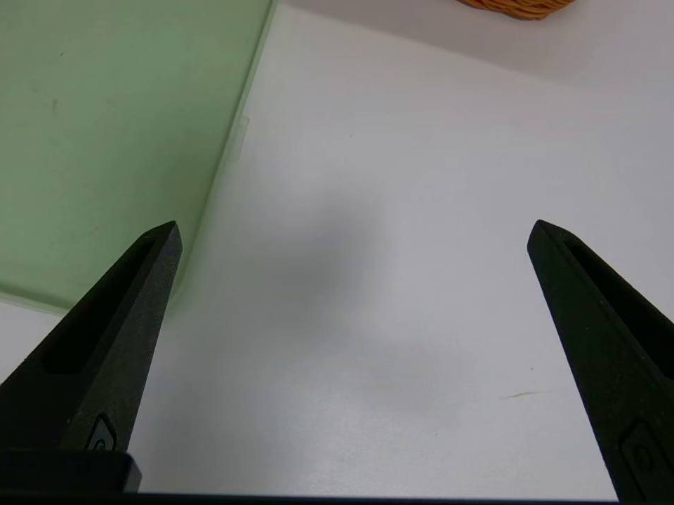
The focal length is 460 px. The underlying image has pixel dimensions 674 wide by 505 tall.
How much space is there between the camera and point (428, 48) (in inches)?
12.10

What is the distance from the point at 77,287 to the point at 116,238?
0.111ft

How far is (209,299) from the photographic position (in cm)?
25.2

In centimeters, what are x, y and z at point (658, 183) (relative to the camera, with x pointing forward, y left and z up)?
(31.0, -21.3, 4.6)

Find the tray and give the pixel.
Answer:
(36,141)

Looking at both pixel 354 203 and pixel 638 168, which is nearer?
pixel 354 203

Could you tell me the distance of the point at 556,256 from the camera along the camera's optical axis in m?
0.107

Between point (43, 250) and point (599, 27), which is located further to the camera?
point (599, 27)

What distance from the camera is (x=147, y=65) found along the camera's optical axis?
0.273 meters

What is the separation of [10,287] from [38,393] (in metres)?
0.216

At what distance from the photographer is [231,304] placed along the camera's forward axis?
0.253 m

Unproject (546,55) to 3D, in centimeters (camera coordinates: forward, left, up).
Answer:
(32.0, -14.4, 13.5)

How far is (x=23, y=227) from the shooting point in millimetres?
243

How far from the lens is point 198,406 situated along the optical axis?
9.40 inches

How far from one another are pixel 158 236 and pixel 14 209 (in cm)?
19.6

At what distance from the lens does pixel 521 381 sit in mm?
268

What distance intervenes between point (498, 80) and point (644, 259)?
5.83 inches

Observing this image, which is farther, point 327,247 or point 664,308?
point 664,308
